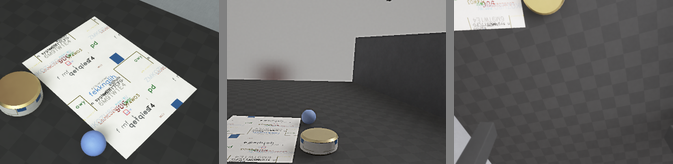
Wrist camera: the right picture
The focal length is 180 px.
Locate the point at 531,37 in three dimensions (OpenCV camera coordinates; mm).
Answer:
(-73, -103, 412)

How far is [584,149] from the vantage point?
1.960ft

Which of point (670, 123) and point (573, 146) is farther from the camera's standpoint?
point (573, 146)

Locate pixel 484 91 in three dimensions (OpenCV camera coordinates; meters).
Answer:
(-0.219, 0.027, 0.500)

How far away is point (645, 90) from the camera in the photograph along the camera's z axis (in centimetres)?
46.6

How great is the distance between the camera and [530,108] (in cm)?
52.1

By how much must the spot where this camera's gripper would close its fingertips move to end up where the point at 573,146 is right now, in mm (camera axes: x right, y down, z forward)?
(24, 185, 490)

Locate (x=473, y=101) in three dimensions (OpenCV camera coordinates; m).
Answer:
(-0.258, 0.056, 0.519)

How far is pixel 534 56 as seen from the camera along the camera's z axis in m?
0.437

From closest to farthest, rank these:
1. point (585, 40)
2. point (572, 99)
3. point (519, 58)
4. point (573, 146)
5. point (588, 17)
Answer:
point (588, 17) → point (585, 40) → point (519, 58) → point (572, 99) → point (573, 146)

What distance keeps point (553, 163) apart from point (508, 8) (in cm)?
52.8

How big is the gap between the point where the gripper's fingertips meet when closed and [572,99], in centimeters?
39.4

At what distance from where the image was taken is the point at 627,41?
0.404m

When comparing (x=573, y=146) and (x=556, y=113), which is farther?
(x=573, y=146)

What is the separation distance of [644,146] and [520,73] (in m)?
0.447

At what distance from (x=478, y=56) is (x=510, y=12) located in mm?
140

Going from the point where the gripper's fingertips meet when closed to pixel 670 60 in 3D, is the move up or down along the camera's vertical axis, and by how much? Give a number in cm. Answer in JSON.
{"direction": "up", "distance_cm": 7.8}

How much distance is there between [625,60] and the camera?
42.7 centimetres

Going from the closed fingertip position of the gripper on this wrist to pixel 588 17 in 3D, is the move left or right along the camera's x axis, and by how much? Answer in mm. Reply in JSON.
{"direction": "right", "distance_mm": 44}

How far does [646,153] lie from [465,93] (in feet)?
1.937

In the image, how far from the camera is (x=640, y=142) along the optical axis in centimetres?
56.5

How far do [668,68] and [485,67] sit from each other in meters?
0.453

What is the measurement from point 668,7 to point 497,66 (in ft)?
1.329

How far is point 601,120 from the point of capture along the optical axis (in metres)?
0.528

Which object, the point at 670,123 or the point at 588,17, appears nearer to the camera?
the point at 588,17

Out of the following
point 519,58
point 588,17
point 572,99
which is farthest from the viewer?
point 572,99

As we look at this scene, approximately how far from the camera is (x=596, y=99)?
19.32 inches
